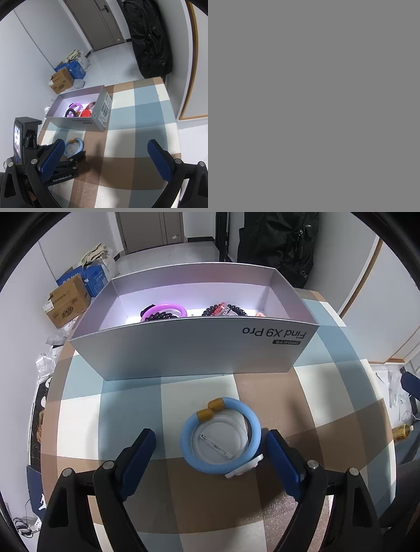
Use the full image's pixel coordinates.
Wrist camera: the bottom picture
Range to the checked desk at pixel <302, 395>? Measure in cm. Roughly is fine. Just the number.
13
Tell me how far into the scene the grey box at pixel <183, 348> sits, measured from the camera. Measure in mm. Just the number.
106
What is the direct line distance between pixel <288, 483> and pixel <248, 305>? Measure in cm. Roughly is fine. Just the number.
18
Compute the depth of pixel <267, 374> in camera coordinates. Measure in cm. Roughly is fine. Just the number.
14
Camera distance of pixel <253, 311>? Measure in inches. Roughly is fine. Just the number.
7
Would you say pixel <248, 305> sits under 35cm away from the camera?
yes
